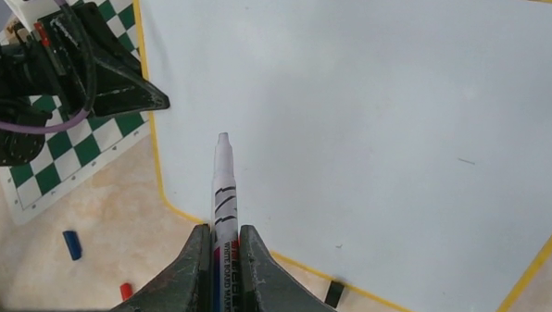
The camera is separated from the spot at pixel (x=328, y=68) by 30 centimetres.
The extra depth of the spot at pixel (x=155, y=132) over the spot at pixel (x=498, y=0) is 16 centimetres.
The spot at pixel (x=87, y=56) appears at a camera distance of 34 centimetres.
Measured from the camera, the spot at pixel (x=312, y=272) sits behind the spot at pixel (x=144, y=86) by 6 centimetres.
Measured in 3D, the distance from the spot at pixel (x=144, y=86) to the spot at pixel (x=328, y=68) is 17 centimetres.
Relative to the camera, the spot at pixel (x=132, y=108) sits at a depth of 37 centimetres.
The distance separating the spot at pixel (x=132, y=108) and the spot at pixel (x=155, y=132) is roughly 4 centimetres.
